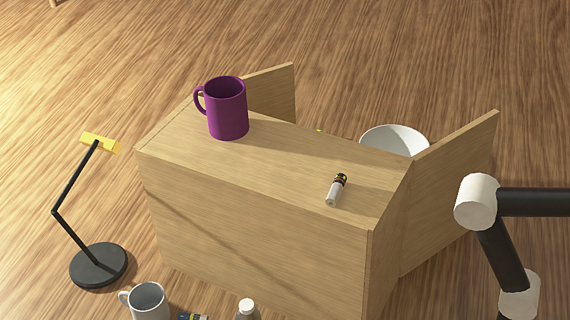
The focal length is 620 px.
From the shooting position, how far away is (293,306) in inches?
51.84

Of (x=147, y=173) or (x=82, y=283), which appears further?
(x=82, y=283)

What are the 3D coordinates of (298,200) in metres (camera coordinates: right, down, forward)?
(0.023, 0.072, 1.120)

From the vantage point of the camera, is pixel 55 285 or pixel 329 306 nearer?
pixel 329 306

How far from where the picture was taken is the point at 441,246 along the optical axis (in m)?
1.47

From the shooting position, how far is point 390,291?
4.525ft

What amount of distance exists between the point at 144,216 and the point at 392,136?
712mm

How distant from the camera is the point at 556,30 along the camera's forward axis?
7.309 ft

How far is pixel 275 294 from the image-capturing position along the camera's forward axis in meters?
1.32

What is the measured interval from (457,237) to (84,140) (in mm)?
894

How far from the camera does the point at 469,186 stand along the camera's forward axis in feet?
3.38

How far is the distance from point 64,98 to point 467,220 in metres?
1.45

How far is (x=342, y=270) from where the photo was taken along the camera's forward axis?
3.805 ft

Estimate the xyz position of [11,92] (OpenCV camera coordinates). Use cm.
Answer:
(-90.4, -22.4, 206.2)

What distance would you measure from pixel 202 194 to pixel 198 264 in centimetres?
24.4

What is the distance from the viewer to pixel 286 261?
1.23m

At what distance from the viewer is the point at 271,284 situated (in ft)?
4.29

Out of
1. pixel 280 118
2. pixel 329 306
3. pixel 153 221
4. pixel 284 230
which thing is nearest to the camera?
pixel 284 230

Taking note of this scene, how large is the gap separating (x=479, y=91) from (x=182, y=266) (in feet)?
3.60

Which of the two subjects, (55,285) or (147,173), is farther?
(55,285)

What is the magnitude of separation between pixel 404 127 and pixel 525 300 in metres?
0.74

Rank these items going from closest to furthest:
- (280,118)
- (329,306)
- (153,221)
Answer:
(329,306) → (153,221) → (280,118)

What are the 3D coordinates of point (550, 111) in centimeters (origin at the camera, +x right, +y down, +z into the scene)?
(79.6, -14.6, 187.1)
